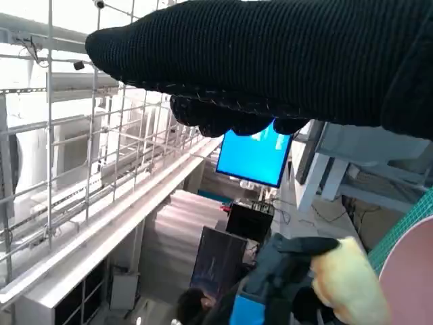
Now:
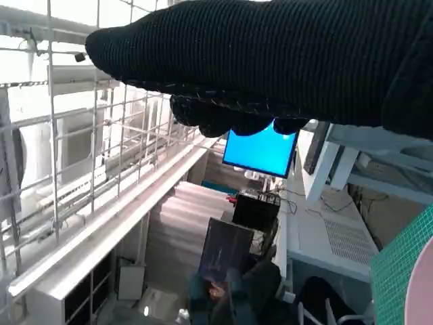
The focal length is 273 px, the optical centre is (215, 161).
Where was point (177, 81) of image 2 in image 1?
on the gripper
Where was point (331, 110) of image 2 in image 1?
on the gripper
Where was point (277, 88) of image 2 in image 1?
on the gripper
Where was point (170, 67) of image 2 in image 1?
on the gripper
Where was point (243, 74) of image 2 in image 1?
on the gripper
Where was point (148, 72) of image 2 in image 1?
on the gripper
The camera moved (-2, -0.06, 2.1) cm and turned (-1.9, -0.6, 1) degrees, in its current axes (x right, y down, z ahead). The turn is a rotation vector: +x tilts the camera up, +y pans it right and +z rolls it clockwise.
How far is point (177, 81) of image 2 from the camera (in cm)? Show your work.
Match in image 1: it moves with the camera, so can't triangulate
Depth ≈ 7.0 cm
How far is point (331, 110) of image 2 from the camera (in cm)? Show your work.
Match in image 1: it moves with the camera, so can't triangulate
Depth ≈ 5.9 cm
